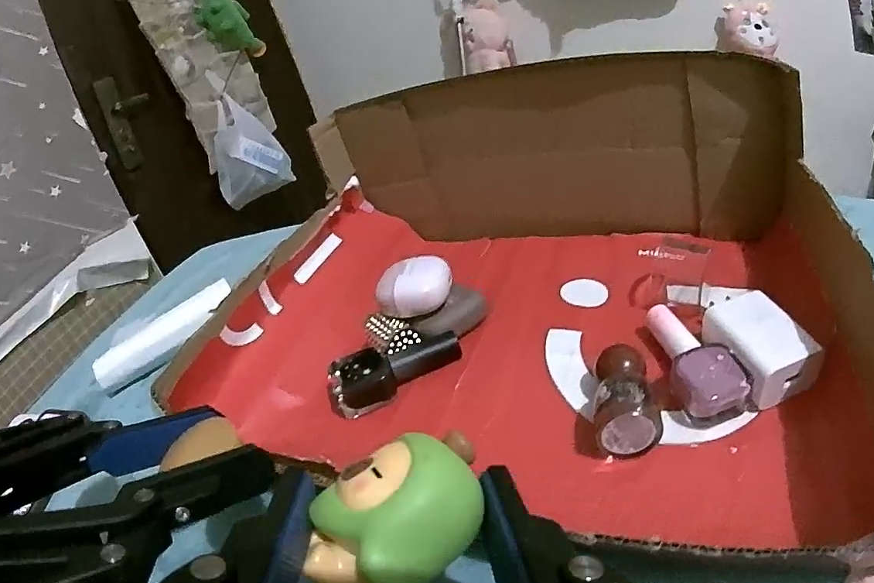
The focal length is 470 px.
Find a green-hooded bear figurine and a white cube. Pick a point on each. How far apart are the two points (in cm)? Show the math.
Green-hooded bear figurine: at (403, 510), depth ≈ 9.8 cm
White cube: at (781, 360), depth ≈ 16.2 cm
Offset in the image plane ≈ 17.6 cm
Depth offset = 16.2 − 9.8 = 6.4 cm
Distance = √(offset in the image plane² + depth offset²) = √(17.6² + 6.4²) = 18.7 cm
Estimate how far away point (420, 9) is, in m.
1.105
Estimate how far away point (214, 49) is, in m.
1.065
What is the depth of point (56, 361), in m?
0.829
